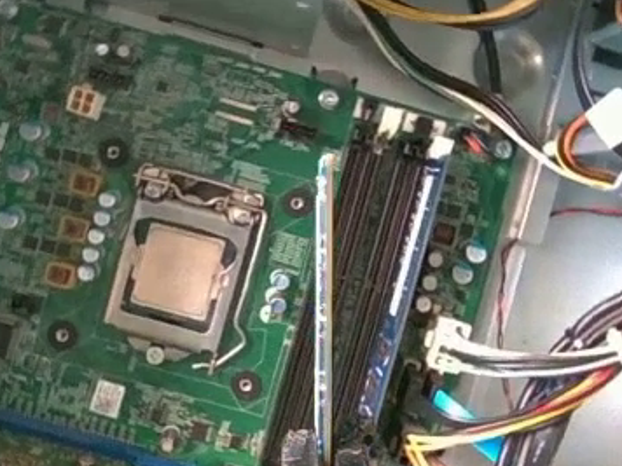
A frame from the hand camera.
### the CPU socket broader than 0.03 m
Yep

